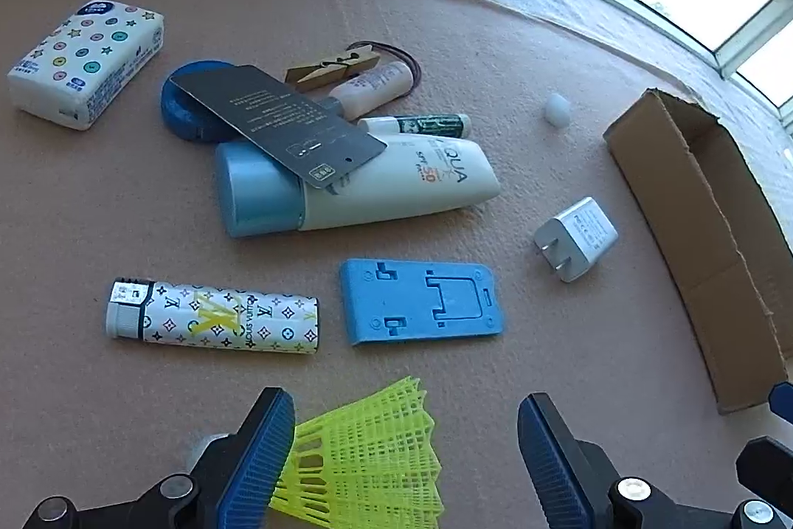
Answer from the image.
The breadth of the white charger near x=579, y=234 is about 3.3 centimeters.
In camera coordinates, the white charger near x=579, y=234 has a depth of 24.0 centimeters.
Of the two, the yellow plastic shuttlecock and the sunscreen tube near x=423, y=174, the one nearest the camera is the yellow plastic shuttlecock.
